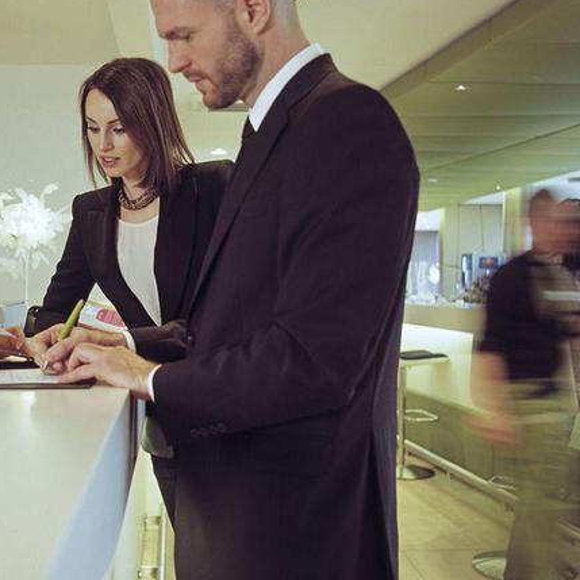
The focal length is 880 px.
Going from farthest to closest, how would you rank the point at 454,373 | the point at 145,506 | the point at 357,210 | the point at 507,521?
the point at 454,373 → the point at 507,521 → the point at 145,506 → the point at 357,210

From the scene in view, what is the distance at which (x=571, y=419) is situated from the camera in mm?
3674

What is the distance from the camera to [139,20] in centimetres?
555

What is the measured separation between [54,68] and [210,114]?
5.12 feet

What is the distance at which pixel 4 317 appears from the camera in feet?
10.6

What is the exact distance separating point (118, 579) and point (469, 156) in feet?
27.7

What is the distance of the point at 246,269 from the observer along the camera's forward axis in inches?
44.8

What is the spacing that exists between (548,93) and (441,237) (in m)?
11.5

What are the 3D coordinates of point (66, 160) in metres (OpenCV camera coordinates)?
(-2.06, -1.20, 7.92)

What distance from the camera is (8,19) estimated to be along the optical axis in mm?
6480

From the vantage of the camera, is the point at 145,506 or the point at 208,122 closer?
the point at 145,506

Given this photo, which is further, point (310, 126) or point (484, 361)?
point (484, 361)

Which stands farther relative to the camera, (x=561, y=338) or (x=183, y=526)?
(x=561, y=338)

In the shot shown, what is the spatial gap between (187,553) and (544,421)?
2715 mm

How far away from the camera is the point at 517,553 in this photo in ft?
11.8

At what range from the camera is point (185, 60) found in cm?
127

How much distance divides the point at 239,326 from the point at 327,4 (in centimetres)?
475

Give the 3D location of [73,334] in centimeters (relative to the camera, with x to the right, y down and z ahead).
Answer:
(-34, 7, 136)

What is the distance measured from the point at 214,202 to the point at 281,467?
111cm

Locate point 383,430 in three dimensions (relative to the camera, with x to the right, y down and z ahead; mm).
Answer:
(121, 185, 1184)

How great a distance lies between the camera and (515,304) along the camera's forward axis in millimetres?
3613

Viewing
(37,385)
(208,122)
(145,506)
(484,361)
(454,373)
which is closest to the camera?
(37,385)

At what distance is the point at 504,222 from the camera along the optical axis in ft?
53.4
